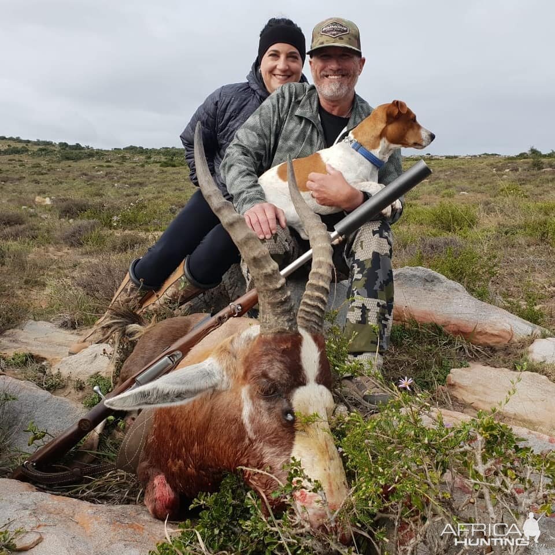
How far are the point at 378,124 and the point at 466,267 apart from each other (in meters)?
2.97

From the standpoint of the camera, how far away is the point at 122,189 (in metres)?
24.2

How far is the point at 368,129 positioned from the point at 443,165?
36.6 m

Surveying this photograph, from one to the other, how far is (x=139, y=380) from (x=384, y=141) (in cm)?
312

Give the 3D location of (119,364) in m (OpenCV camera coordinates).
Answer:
(-1.49, 0.82, 4.34)

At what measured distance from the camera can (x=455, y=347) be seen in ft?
15.3

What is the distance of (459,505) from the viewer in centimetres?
205

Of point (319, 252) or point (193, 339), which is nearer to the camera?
point (319, 252)

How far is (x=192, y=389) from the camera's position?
2.22 metres

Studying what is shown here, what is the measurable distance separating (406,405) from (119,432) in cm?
246

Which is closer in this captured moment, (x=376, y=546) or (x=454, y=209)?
(x=376, y=546)

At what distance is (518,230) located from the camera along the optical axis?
9375 millimetres

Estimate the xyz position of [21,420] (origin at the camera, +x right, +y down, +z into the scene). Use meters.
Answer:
(-2.02, 1.13, 3.63)

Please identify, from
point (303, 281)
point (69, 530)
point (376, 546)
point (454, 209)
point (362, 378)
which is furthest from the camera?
point (454, 209)

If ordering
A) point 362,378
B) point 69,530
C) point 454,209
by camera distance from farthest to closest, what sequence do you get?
1. point 454,209
2. point 362,378
3. point 69,530

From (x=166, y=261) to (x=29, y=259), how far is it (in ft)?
21.7

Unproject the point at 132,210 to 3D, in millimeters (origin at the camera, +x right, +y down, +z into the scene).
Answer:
(-4729, -2199, 15008)

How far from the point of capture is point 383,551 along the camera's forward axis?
6.56 feet

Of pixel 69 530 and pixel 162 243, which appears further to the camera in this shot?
pixel 162 243

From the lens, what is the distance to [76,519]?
2.31m

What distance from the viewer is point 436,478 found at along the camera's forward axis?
5.69 ft

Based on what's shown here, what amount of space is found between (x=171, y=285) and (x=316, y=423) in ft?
9.43

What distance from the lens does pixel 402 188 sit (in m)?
3.48
